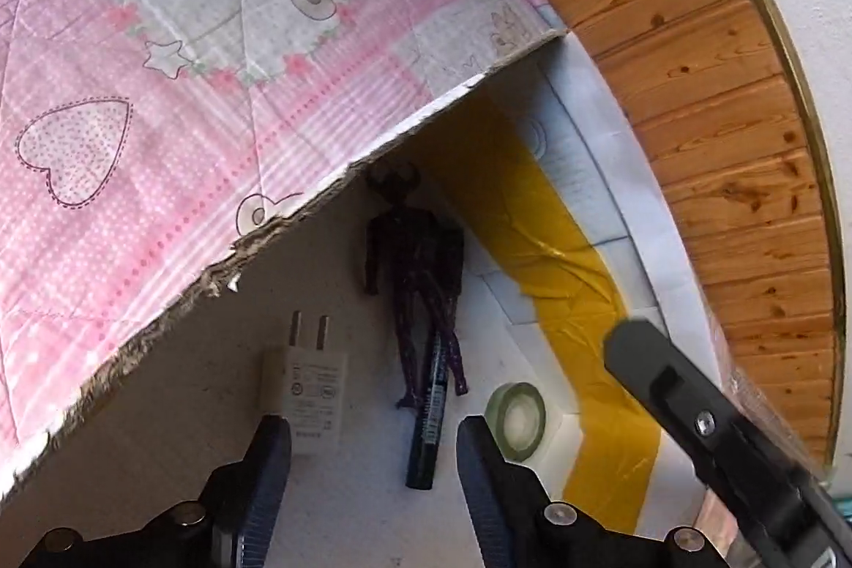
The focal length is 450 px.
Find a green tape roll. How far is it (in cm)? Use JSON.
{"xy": [515, 411], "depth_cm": 25.2}
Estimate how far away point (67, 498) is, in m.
0.133
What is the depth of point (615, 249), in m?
0.182
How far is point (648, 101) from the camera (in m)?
0.381
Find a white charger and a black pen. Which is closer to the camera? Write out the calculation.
White charger: pixel (307, 389), depth ≈ 17.1 cm
Black pen: pixel (425, 411), depth ≈ 21.3 cm
Depths: 17.1 < 21.3
Answer: white charger
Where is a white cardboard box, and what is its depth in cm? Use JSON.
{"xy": [157, 404], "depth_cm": 15.8}
